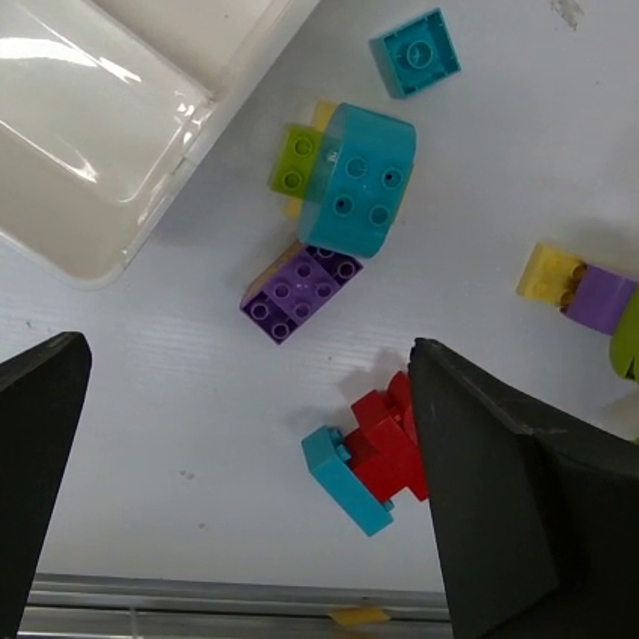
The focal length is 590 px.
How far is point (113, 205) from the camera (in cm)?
30.5
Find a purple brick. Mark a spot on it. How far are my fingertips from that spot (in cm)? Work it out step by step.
Where the fingertips would meet: at (241, 349), depth ≈ 14.9 cm
Purple brick: at (602, 299), depth ≈ 31.3 cm
Forward = object depth - fingertip depth = 31.3 - 14.9 = 16.4 cm
Right of the fingertips ≈ 18.6 cm
Down from the fingertips ≈ -0.8 cm
Distance = √(forward² + right² + down²) = √(16.4² + 18.6² + (-0.8)²) = 24.8 cm
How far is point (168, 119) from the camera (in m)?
0.298
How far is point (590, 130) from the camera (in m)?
0.326
